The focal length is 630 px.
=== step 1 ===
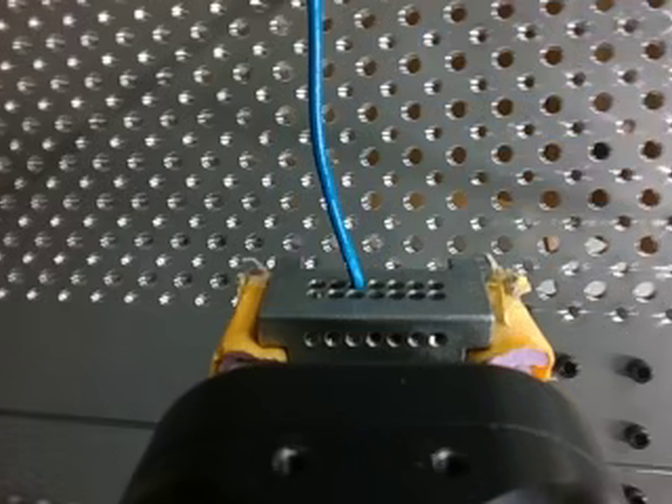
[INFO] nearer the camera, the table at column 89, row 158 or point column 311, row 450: Point column 311, row 450.
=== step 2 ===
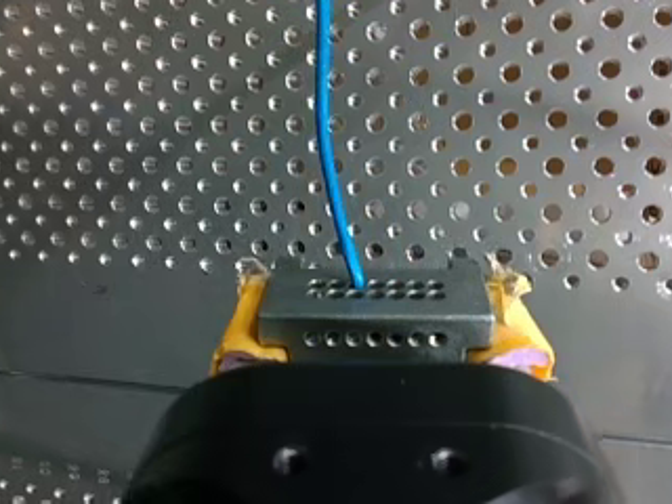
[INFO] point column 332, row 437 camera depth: 8 centimeters.
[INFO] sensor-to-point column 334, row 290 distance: 12 centimeters.
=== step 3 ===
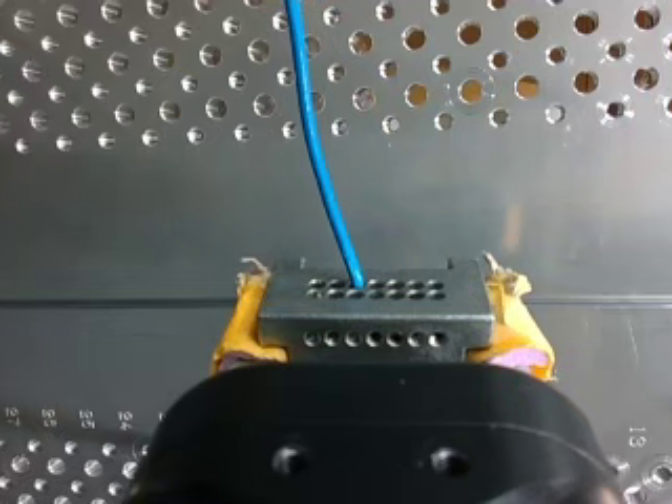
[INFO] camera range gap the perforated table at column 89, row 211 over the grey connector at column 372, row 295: 17 centimeters.
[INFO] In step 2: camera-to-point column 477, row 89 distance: 29 centimeters.
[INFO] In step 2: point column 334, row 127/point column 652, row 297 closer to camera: Point column 652, row 297.
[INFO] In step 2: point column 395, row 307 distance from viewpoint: 12 centimeters.
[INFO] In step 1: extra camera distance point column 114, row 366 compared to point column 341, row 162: 6 centimeters.
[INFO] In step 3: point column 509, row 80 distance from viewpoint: 23 centimeters.
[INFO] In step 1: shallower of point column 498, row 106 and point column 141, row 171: Point column 498, row 106.
